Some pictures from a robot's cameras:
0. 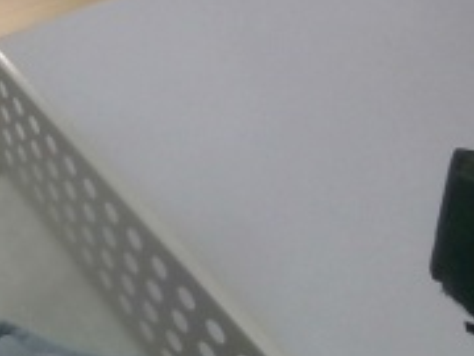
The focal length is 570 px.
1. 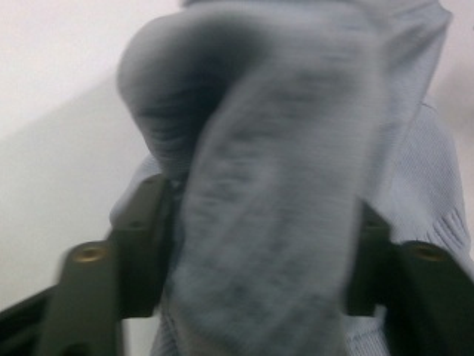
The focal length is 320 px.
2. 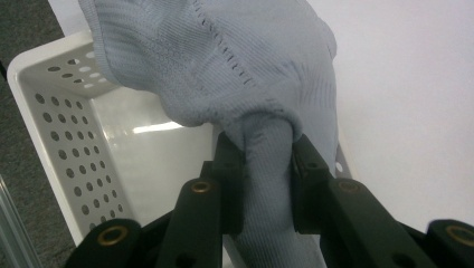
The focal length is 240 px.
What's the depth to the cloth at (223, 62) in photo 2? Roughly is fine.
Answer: Approx. 9 centimeters.
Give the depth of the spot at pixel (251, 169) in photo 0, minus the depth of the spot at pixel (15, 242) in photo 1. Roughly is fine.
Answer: 19 centimeters.
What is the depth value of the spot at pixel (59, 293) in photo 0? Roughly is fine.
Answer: Approx. 27 centimeters.
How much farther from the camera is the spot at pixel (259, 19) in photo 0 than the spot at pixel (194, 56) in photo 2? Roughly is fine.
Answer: 36 centimeters.
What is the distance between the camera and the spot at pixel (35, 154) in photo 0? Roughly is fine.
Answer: Approx. 26 centimeters.
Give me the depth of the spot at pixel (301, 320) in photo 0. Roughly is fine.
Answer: Approx. 29 centimeters.
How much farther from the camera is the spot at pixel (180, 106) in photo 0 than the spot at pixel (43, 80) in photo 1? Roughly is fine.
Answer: 16 centimeters.
